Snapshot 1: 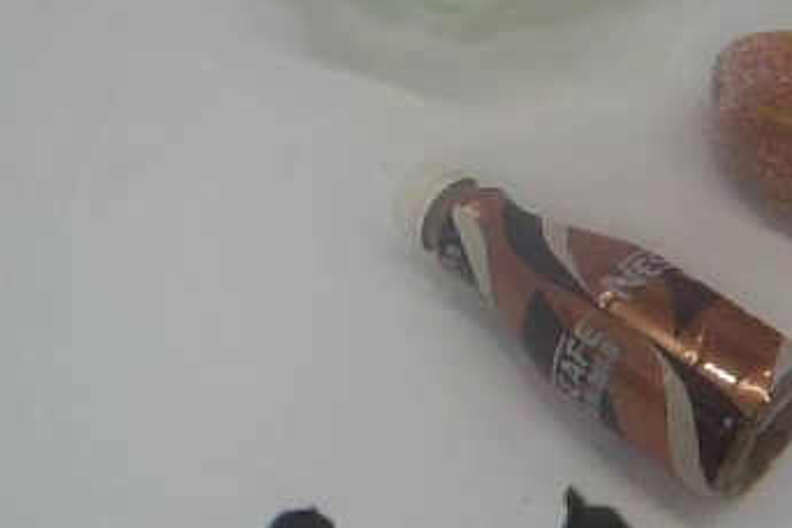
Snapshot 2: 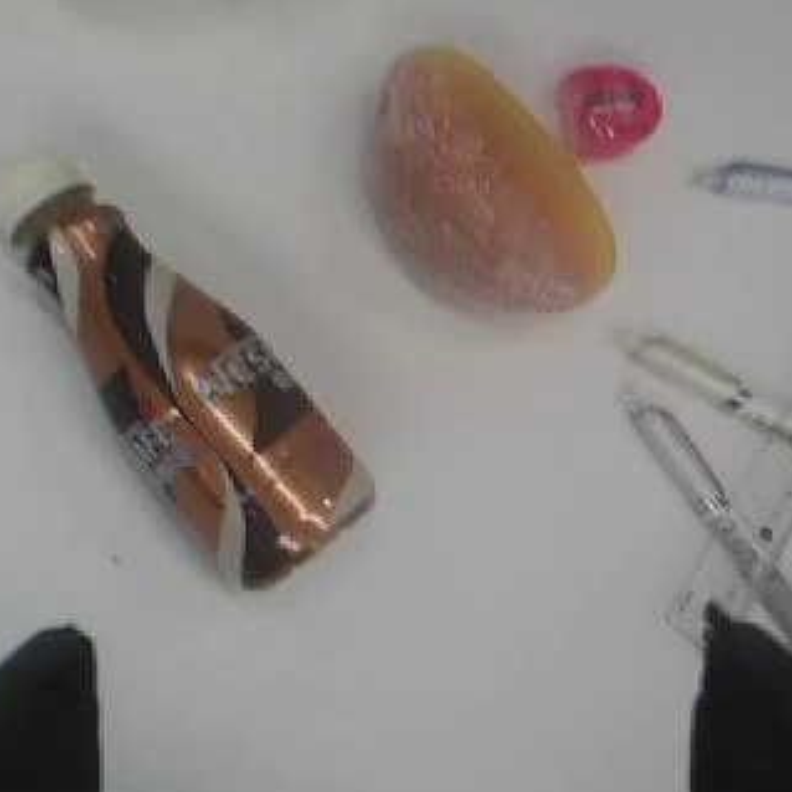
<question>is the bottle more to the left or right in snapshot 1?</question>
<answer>right</answer>
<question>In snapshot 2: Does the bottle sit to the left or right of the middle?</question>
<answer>left</answer>
